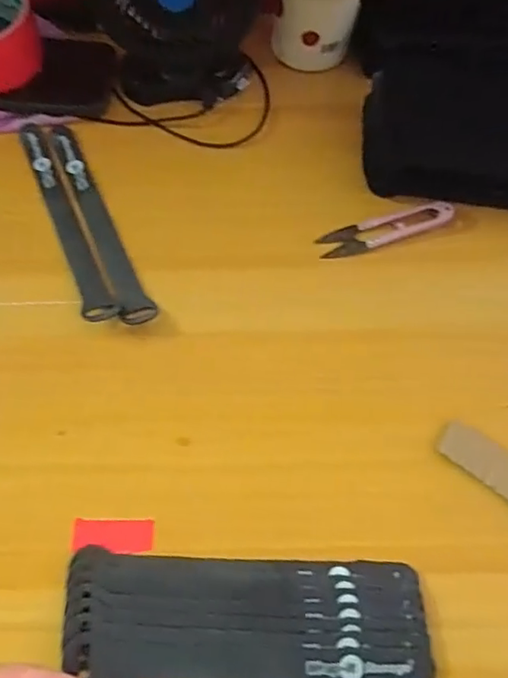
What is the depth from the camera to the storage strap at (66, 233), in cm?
42.2
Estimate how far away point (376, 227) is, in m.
0.401
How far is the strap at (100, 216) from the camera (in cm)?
42.3
